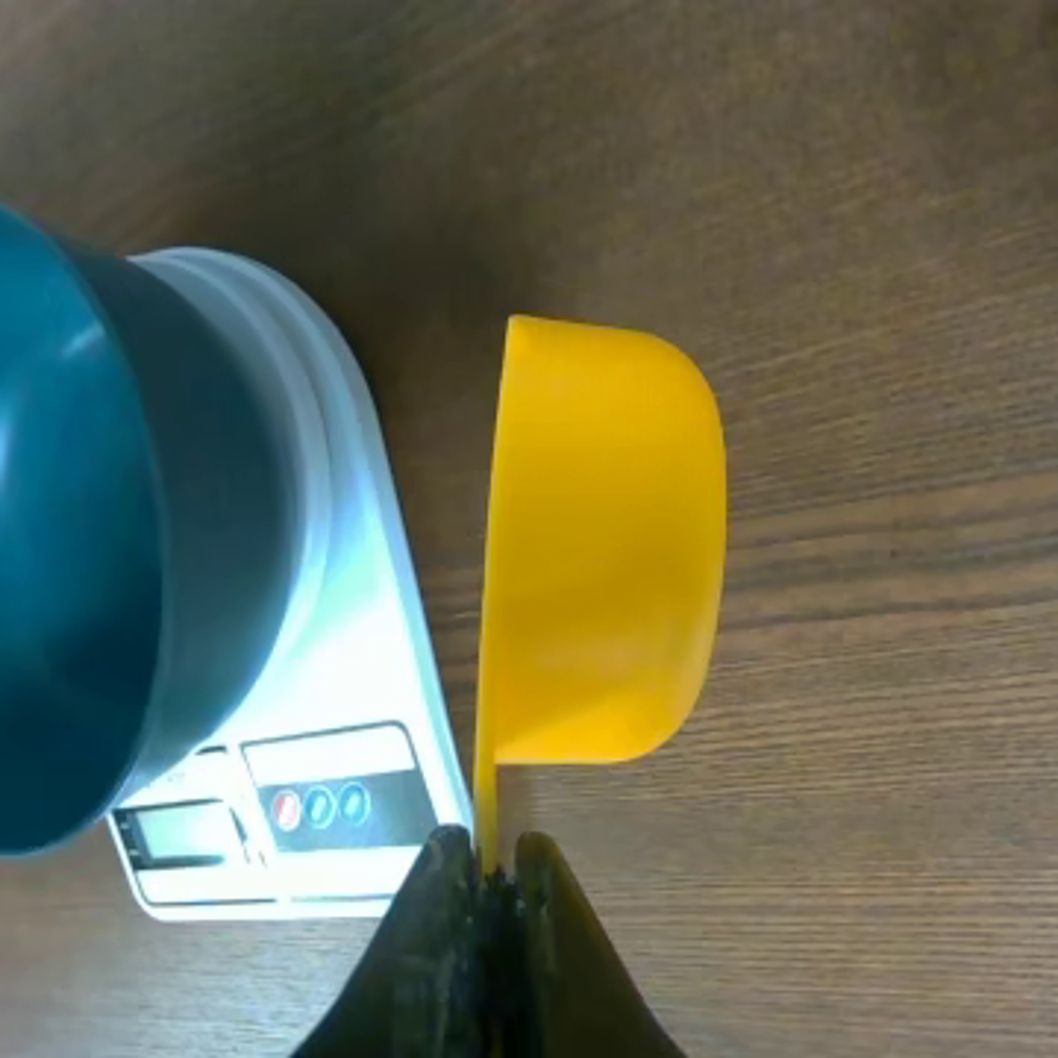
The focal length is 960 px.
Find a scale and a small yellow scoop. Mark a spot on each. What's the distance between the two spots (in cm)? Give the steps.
Scale: pixel (274, 833), depth ≈ 31.2 cm
Small yellow scoop: pixel (603, 589), depth ≈ 11.5 cm
Gap across the image ≈ 12.7 cm
Depth gap = 31.2 − 11.5 = 19.7 cm
Total distance = √(gap across the image² + depth gap²) = √(12.7² + 19.7²) = 23.4 cm
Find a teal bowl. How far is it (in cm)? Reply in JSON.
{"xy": [39, 515], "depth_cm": 32.2}
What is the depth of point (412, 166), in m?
0.289
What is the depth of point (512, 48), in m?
0.270
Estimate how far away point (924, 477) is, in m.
0.226
